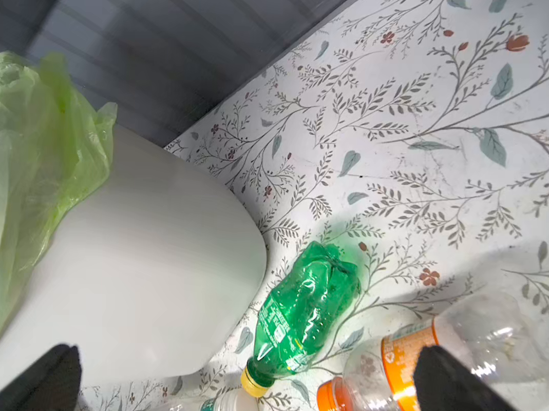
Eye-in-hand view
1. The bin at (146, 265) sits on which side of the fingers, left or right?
That's left.
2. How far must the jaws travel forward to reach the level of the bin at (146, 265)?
0.161 metres ahead.
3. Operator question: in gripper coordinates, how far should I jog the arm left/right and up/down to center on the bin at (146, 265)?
It's 0.083 metres left and 0.110 metres down in the gripper's frame.
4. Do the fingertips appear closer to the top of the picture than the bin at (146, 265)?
No.
